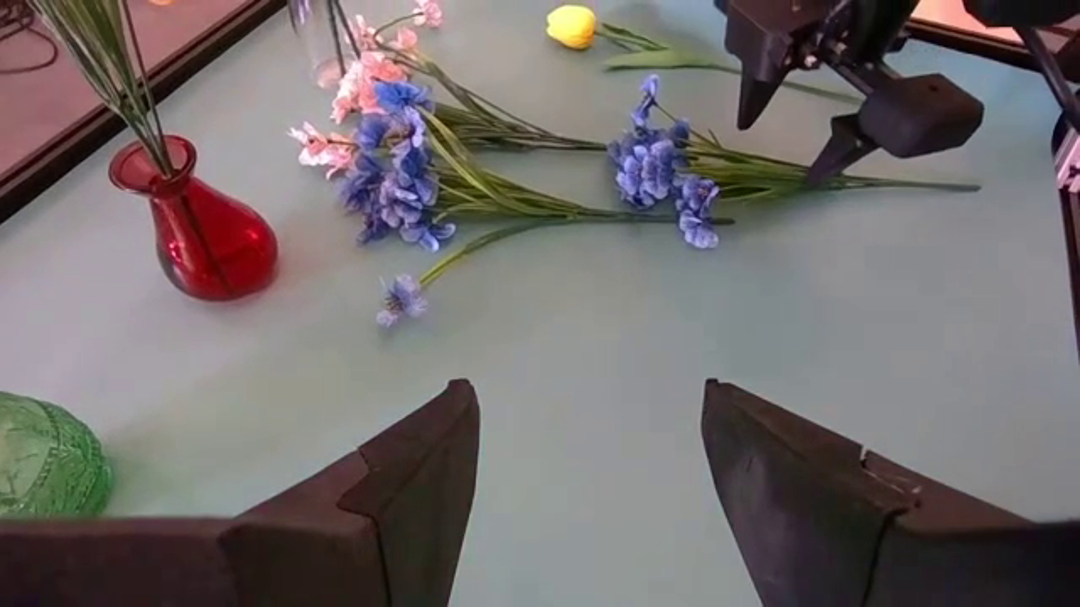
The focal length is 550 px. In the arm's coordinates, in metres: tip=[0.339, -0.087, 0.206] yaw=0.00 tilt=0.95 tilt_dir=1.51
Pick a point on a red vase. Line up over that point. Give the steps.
Red vase: at (215, 236)
Going straight down, the gripper lands at: (530, 570)
Error right in the image ≈ -0.198 m
Error up in the image ≈ 0.175 m
Image right, in the arm's axes = (cos(yaw), sin(yaw)) = (cos(0.00), sin(0.00)) = (1.000, 0.000)
Image up, in the arm's axes = (-sin(yaw), cos(yaw)) = (0.000, 1.000)
Move = error right × image right + error up × image up = -0.198 × (1.000, 0.000) + 0.175 × (0.000, 1.000) = (-0.198, 0.175) m
Target = tip + move = (0.339, -0.087) + (-0.198, 0.175) = (0.141, 0.088) m
Distance to move = √((-0.198)² + 0.175²) = 0.264 m
Lined up before the move (within 0.02 m)? 0.264 ≥ 0.02, so no
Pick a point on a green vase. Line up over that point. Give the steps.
Green vase: at (54, 466)
Going straight down, the gripper lands at: (530, 570)
Error right in the image ≈ -0.225 m
Error up in the image ≈ 0.034 m
Image right, in the arm's axes = (cos(yaw), sin(yaw)) = (cos(0.00), sin(0.00)) = (1.000, 0.000)
Image up, in the arm's axes = (-sin(yaw), cos(yaw)) = (0.000, 1.000)
Move = error right × image right + error up × image up = -0.225 × (1.000, 0.000) + 0.034 × (0.000, 1.000) = (-0.225, 0.034) m
Target = tip + move = (0.339, -0.087) + (-0.225, 0.034) = (0.114, -0.053) m
Distance to move = √((-0.225)² + 0.034²) = 0.228 m
Lined up before the move (within 0.02 m)? 0.228 ≥ 0.02, so no
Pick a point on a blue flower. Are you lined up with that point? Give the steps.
Blue flower: at (399, 95)
Going straight down, the gripper lands at: (530, 570)
Error right in the image ≈ -0.092 m
Error up in the image ≈ 0.253 m
Image right, in the arm's axes = (cos(yaw), sin(yaw)) = (cos(0.00), sin(0.00)) = (1.000, 0.000)
Image up, in the arm's axes = (-sin(yaw), cos(yaw)) = (0.000, 1.000)
Move = error right × image right + error up × image up = -0.092 × (1.000, 0.000) + 0.253 × (0.000, 1.000) = (-0.092, 0.253) m
Target = tip + move = (0.339, -0.087) + (-0.092, 0.253) = (0.247, 0.166) m
Distance to move = √((-0.092)² + 0.253²) = 0.269 m
Lined up (within 0.02 m)? 0.269 ≥ 0.02, so no
